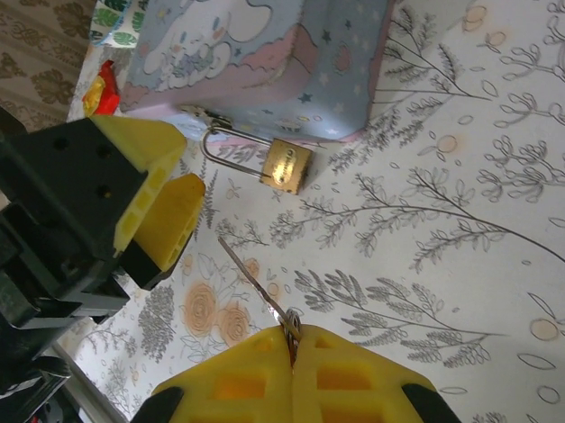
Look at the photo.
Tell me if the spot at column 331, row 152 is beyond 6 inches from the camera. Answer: yes
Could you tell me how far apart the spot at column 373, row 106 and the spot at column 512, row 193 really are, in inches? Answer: 3.6 inches
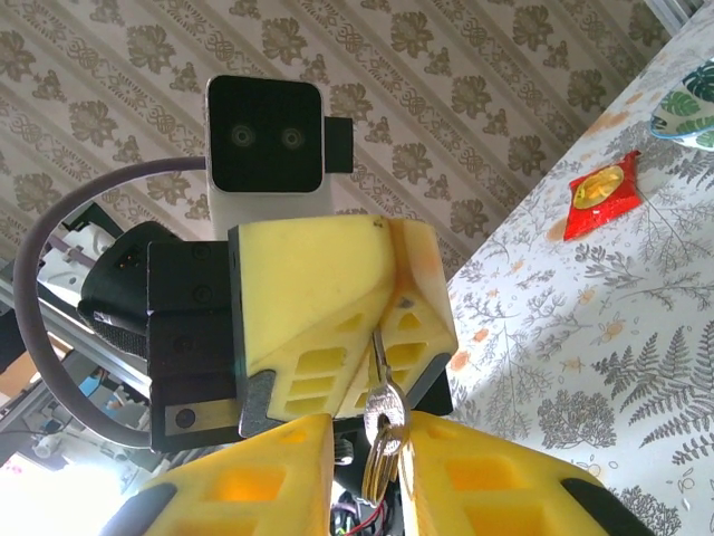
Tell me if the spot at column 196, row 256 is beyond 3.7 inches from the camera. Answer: yes
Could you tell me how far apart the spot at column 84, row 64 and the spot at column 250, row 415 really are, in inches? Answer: 29.0 inches
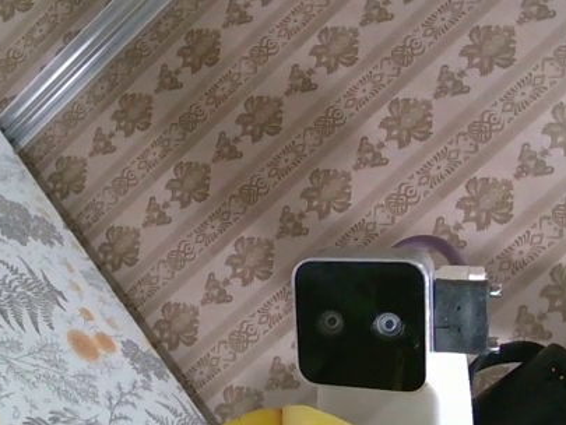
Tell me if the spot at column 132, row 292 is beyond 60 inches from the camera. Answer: no
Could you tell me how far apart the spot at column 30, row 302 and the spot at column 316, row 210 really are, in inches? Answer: 14.1 inches
